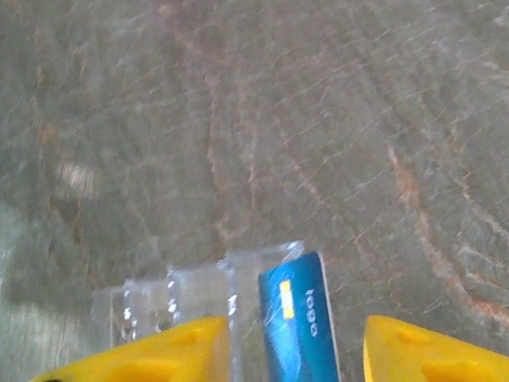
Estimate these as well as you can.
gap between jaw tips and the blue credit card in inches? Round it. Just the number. 1
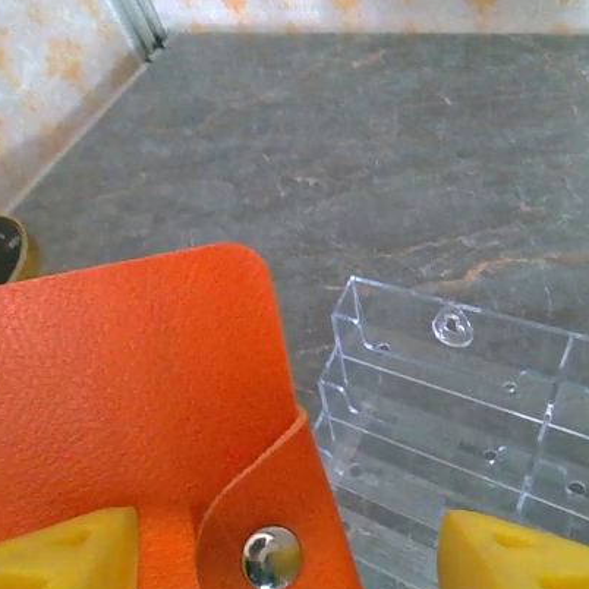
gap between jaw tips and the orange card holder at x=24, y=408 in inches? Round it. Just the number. 2
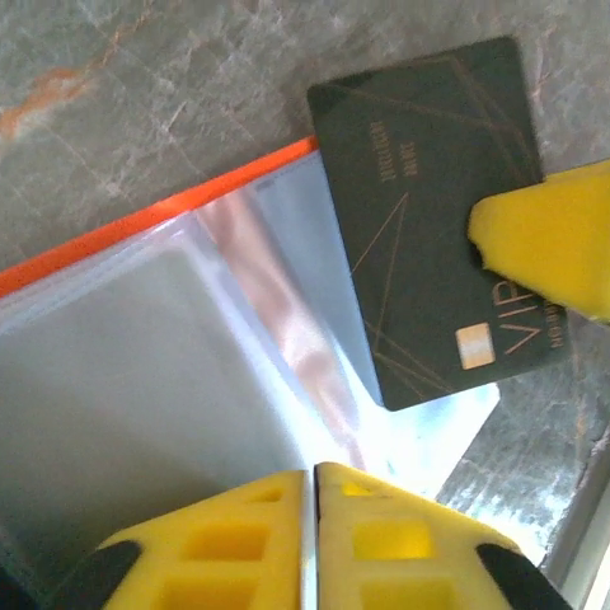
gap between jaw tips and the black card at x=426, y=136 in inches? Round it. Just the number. 3
